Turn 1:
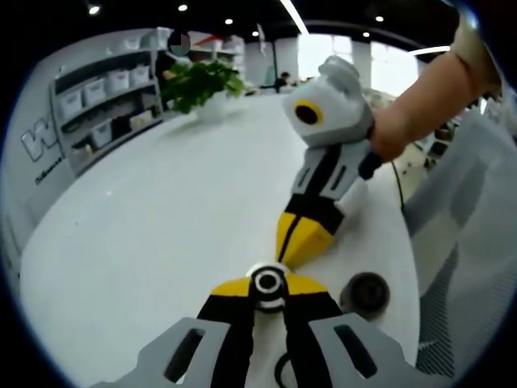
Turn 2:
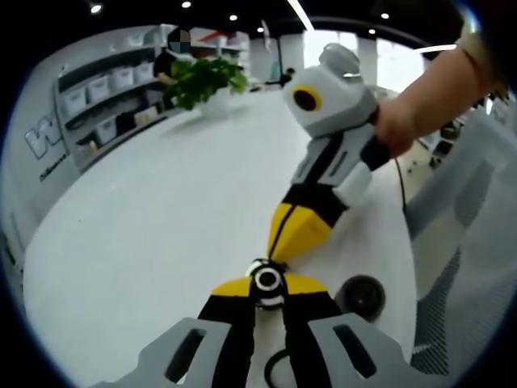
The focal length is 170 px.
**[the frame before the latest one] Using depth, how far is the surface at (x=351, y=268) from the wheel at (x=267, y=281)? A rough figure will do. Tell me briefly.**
roughly 82 mm

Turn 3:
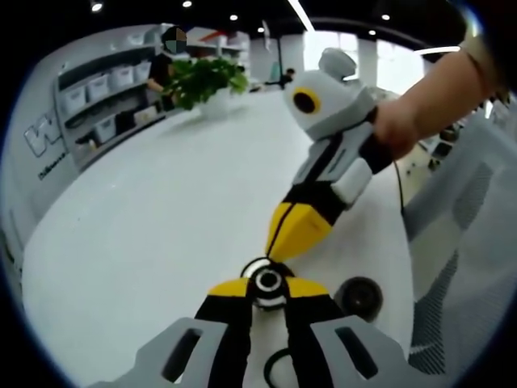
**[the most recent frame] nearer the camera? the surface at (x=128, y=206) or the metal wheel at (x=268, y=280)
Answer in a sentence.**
The metal wheel at (x=268, y=280) is nearer the lens.

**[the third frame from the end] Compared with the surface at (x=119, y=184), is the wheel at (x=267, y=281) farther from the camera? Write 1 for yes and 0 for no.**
0

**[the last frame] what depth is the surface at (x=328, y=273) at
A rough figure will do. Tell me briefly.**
About 141 mm from the camera.

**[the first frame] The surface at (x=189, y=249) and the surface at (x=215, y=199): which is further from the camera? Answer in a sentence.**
That's the surface at (x=215, y=199).

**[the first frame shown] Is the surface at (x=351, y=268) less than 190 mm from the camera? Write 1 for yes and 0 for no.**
1

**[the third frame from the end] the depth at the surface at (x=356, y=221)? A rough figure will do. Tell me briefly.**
Roughly 182 mm from the viewpoint.

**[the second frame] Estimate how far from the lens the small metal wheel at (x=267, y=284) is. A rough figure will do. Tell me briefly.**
118 mm, roughly.

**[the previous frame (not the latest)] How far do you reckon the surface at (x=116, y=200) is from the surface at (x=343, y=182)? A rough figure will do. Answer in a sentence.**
I'd say 396 mm.

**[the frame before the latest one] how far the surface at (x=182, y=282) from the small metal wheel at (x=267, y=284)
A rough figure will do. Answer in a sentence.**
The distance is about 87 mm.

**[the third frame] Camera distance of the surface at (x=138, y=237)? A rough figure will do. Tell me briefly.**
Roughly 187 mm.

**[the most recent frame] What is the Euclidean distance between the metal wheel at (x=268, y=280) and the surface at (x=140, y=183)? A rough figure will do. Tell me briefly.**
Best guess: 334 mm.

